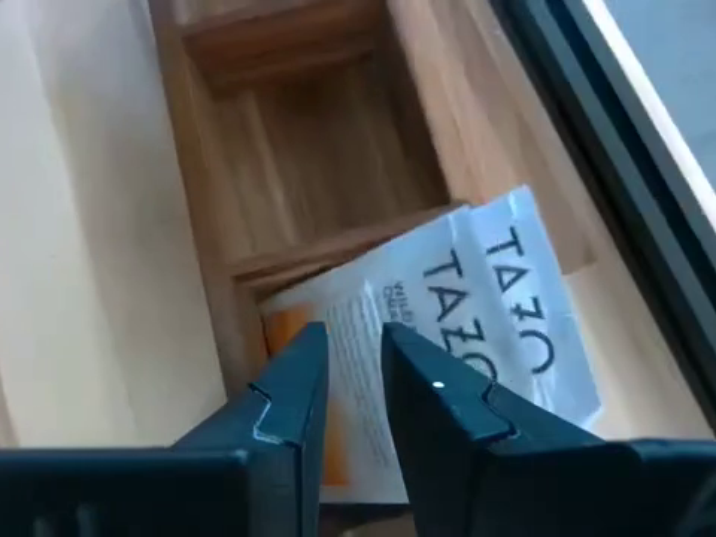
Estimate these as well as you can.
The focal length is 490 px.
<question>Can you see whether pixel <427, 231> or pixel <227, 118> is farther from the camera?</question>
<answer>Pixel <227, 118>.</answer>
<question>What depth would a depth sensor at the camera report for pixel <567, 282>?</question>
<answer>18.1 cm.</answer>
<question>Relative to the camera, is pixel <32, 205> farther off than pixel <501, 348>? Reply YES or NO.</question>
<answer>YES.</answer>
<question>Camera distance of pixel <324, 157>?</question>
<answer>18.4 cm.</answer>
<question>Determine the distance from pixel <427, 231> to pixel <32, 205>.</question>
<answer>16.1 cm.</answer>
